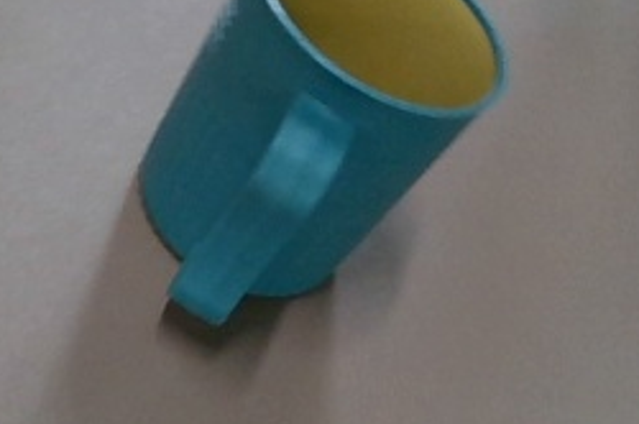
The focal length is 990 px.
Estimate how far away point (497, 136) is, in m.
0.437
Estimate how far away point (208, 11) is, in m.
0.404
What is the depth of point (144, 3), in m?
0.388
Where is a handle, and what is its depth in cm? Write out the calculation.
Pixel: (292, 177)
Opposite edges: (237, 195), (292, 233)
Span in the image = √((292 - 237)² + (233 - 195)²) = 67 px
Physical span ≈ 1.7 cm
Distance = focal length × physical span / span in the image = 990 × 1.7 / 67 = 25.1 cm
